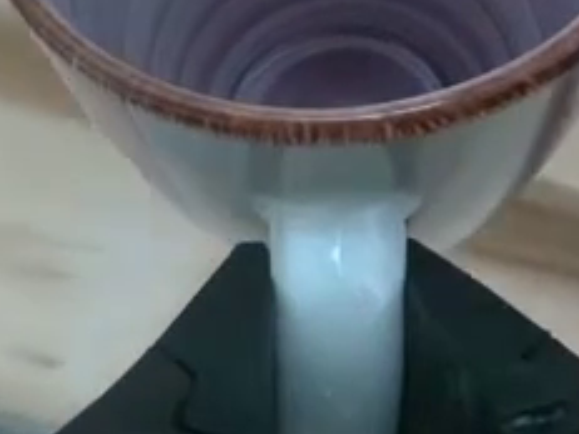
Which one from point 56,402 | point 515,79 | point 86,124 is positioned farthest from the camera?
point 86,124

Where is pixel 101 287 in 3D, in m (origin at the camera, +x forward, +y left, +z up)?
(0.253, 0.059, -0.021)

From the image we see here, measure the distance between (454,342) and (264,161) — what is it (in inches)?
1.10

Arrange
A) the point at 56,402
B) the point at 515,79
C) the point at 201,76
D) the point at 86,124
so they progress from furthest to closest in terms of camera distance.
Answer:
the point at 86,124
the point at 56,402
the point at 201,76
the point at 515,79

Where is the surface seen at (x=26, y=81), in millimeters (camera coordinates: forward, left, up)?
(278, 93, 47)

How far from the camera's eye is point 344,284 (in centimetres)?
9.4

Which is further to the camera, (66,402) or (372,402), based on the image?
(66,402)

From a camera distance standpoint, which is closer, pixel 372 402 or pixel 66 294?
pixel 372 402

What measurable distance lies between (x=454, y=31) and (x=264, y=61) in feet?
0.124

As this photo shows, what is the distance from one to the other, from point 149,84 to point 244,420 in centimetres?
4.2

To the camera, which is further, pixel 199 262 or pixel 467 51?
pixel 199 262

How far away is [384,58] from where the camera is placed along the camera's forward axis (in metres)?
0.166

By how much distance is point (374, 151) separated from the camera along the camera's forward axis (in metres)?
0.087

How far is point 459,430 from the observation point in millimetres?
72

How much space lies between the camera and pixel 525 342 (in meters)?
0.078

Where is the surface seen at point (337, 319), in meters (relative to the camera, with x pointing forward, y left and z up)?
(0.093, -0.005, -0.011)

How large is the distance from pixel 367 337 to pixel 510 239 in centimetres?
18.5

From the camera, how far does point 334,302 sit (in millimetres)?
94

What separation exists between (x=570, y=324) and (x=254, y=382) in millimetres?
210

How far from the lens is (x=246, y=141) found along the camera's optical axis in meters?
0.087

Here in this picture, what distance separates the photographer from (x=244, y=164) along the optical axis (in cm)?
9.1

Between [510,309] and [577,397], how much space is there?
0.058 feet

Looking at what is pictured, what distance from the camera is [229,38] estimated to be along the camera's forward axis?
0.508 ft
